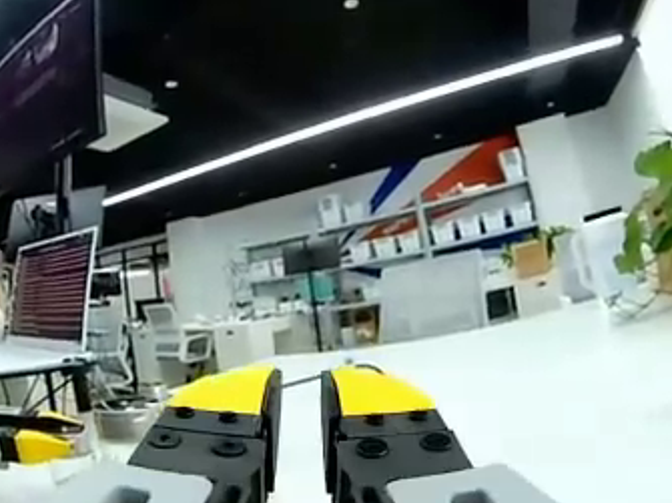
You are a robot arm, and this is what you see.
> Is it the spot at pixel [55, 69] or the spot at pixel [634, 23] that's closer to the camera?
The spot at pixel [55, 69] is in front.
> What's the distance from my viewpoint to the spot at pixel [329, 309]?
Roughly 17.8 feet.
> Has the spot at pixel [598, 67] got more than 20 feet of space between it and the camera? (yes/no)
no
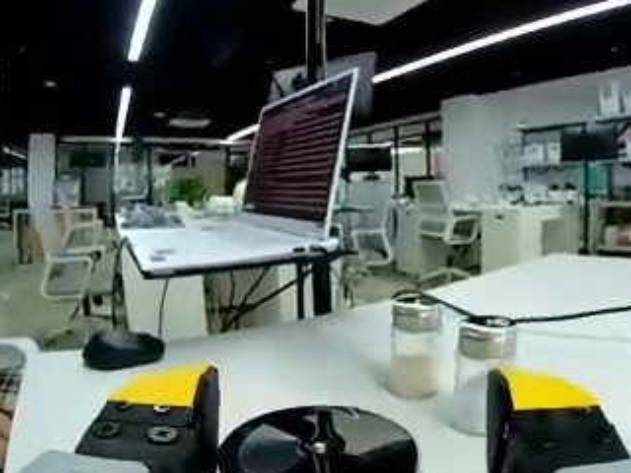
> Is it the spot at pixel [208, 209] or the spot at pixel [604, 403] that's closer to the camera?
The spot at pixel [604, 403] is in front.
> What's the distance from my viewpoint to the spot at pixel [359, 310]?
Roughly 2.1 feet.
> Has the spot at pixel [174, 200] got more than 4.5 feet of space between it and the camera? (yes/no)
yes
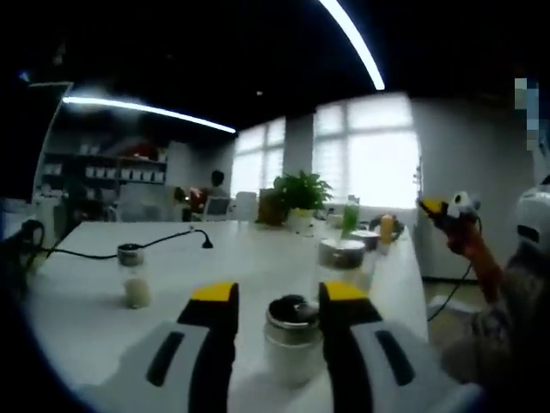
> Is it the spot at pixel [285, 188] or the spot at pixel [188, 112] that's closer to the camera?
The spot at pixel [285, 188] is in front.
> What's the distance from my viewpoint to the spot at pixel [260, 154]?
Roughly 12.7 feet.
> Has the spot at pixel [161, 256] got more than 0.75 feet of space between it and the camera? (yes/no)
yes
